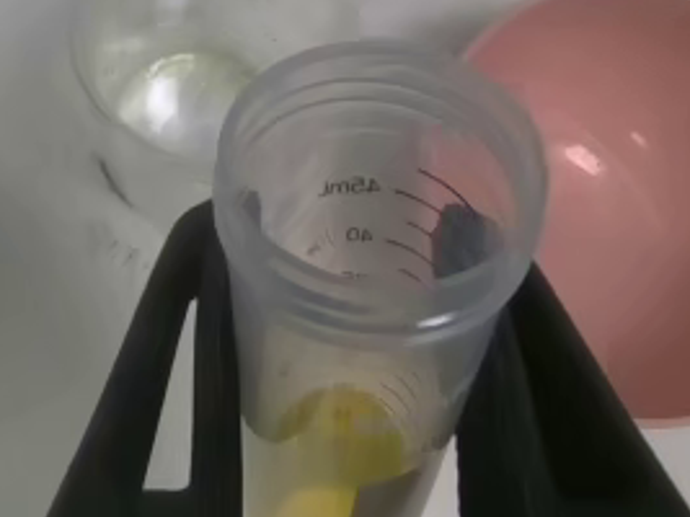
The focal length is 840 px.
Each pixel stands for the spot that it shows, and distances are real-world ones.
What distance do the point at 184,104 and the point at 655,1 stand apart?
17.3 cm

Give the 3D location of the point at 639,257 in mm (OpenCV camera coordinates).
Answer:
(118, 0, 349)

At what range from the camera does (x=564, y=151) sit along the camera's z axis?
13.64 inches

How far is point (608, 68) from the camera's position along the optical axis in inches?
12.78

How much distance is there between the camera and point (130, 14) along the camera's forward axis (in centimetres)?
30.0

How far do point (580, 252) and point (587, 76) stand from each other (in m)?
0.069

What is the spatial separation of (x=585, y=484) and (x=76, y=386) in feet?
0.831

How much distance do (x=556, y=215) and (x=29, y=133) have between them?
210 mm

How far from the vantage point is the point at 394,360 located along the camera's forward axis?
96 mm

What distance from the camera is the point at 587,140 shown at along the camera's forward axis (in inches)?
13.62

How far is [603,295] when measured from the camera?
34.6cm

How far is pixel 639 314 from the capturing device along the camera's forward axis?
0.342 m

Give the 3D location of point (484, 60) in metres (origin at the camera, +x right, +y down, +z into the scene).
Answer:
(0.046, -0.067, 0.289)

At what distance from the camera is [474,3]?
36.5cm

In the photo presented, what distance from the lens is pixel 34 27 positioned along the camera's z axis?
320 millimetres

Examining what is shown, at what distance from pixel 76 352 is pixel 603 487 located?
25.6 centimetres

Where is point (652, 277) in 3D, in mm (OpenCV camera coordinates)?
(122, 8, 347)

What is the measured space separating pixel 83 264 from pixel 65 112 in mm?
60
